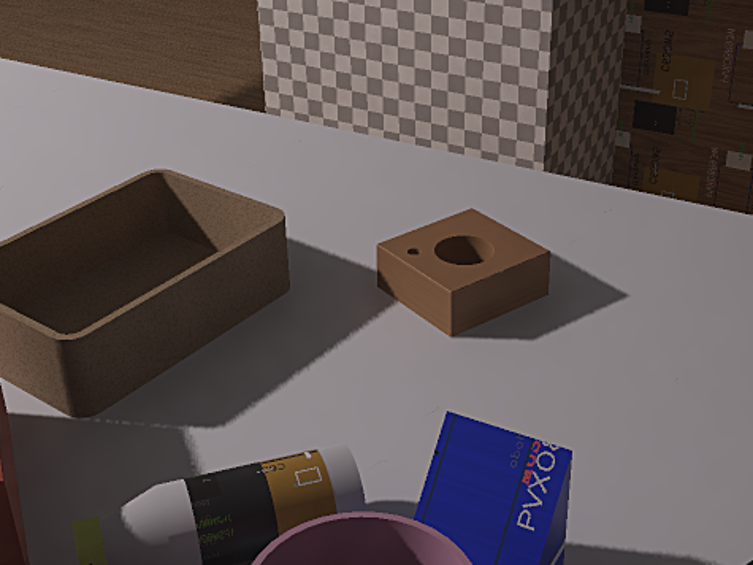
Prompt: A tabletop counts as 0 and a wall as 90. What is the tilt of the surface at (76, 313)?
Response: 0 deg

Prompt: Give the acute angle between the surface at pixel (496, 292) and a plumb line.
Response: 0 deg

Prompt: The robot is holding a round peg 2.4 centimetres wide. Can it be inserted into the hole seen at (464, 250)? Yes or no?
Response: Yes

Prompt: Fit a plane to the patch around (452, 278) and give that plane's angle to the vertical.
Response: 90 deg

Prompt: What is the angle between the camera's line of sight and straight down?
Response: 59 deg

